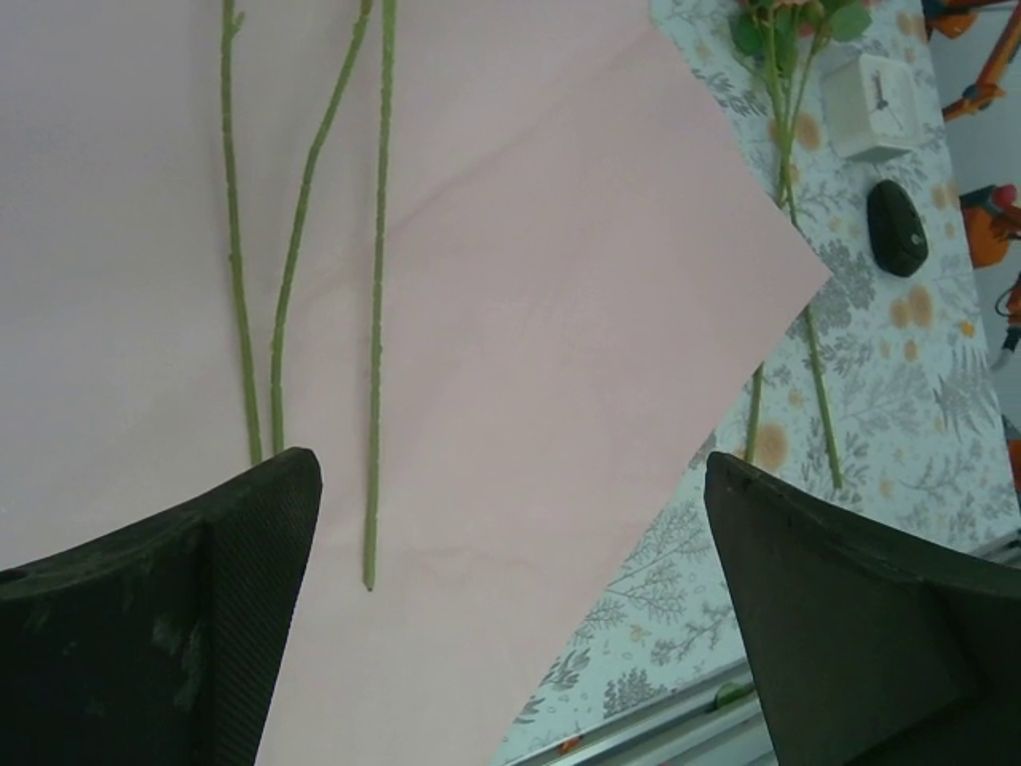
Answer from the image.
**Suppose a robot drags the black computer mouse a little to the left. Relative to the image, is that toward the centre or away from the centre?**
toward the centre

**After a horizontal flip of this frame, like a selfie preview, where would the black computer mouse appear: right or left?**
left

